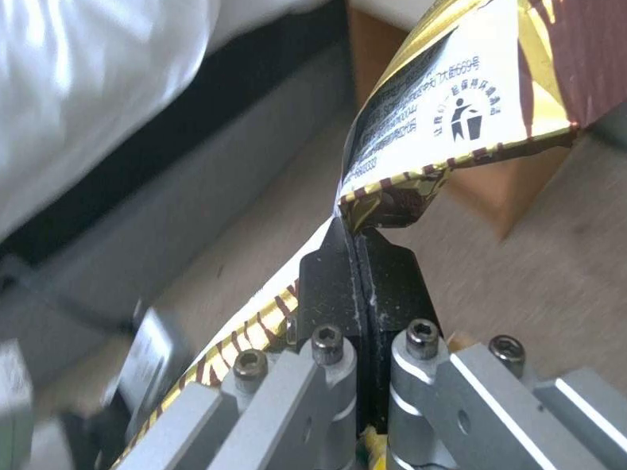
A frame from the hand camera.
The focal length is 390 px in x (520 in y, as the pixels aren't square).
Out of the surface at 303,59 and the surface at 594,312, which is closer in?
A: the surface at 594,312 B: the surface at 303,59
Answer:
A: the surface at 594,312
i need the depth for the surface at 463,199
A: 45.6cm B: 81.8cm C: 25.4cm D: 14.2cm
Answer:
B: 81.8cm
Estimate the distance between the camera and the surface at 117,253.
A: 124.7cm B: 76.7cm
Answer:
B: 76.7cm
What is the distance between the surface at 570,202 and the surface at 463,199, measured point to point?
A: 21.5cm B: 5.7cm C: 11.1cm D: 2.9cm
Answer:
A: 21.5cm
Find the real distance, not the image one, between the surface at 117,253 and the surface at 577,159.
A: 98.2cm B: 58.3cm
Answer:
A: 98.2cm
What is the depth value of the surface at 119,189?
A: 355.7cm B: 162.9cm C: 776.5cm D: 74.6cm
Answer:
D: 74.6cm
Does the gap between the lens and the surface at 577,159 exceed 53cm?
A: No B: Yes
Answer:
B: Yes
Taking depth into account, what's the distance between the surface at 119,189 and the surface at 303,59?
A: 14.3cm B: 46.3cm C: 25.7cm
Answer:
B: 46.3cm
